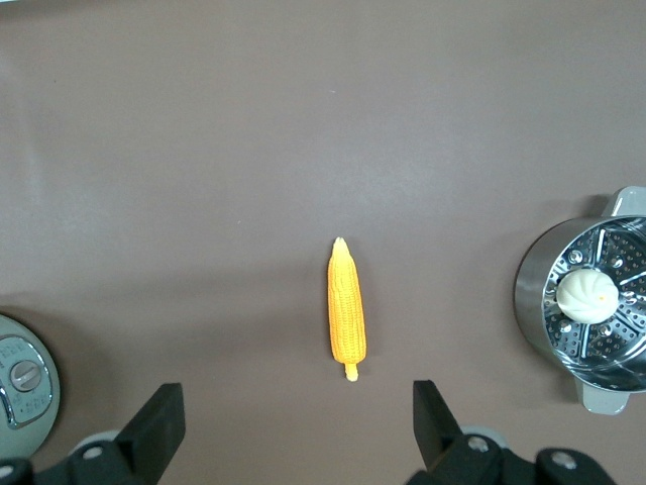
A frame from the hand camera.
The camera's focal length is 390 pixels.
### is the surface at (518, 345) further away than 100 cm from cam
Reply YES or NO.
NO.

### how about the surface at (260, 407), is it farther than 40 cm from the camera
Reply YES or NO.
YES.

### At what distance from the camera does the surface at (237, 461) appear, in centimeters? No need to be exact. Leave out the unit.
60

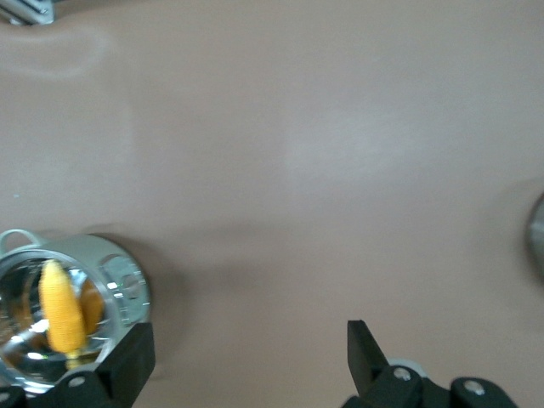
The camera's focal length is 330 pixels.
### is the surface at (382, 205) further away than 30 cm from cam
Reply YES or NO.
YES.

### how about the surface at (1, 211), is it farther than 40 cm from the camera
Reply YES or NO.
YES.

### At what distance from the camera does the surface at (228, 161) appear, in centimeters? No need to be exact. Leave out the unit.
60

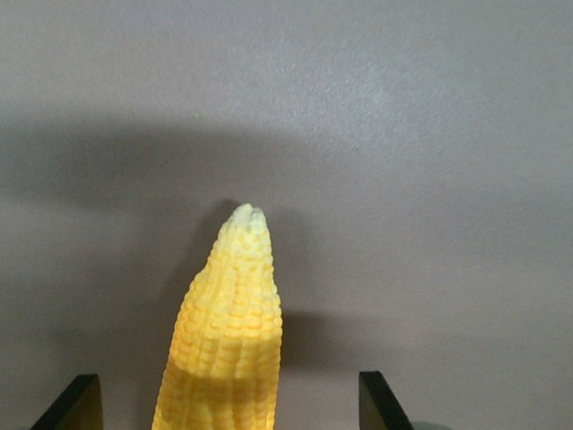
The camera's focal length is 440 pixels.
### is the surface at (263, 264) further away than 12 cm from cam
Reply YES or NO.
YES.

### how about the surface at (219, 142), is it farther than 7 cm from the camera
Reply YES or NO.
YES.

### At what distance from the camera does the surface at (160, 213) appear, in centimeters? No need to be exact. Leave out the unit.
17

